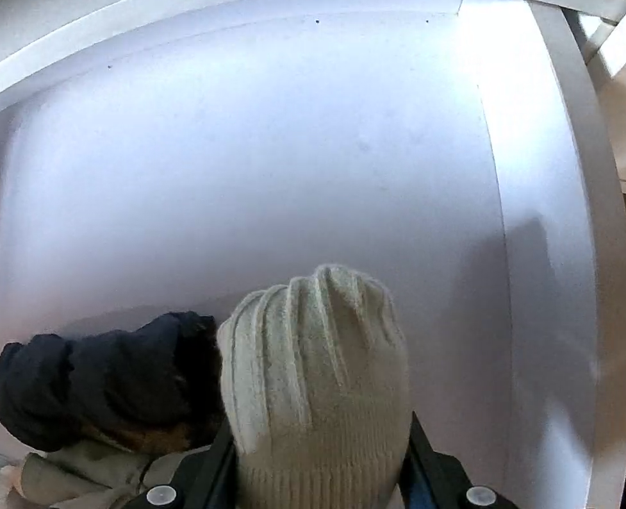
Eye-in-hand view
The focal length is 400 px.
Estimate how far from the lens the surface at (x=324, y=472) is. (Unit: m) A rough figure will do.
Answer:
Roughly 0.08 meters from the viewpoint.
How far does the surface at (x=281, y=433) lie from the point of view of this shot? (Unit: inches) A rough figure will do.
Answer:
Close to 3 inches.
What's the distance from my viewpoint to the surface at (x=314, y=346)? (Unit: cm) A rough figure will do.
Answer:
It's about 9 centimeters away.
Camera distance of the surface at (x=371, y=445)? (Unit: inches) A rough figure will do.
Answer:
It's about 3 inches away.
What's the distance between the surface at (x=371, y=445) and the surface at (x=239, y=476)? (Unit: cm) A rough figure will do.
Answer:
About 4 centimeters apart.
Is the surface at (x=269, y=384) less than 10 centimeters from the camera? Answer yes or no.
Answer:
Yes.
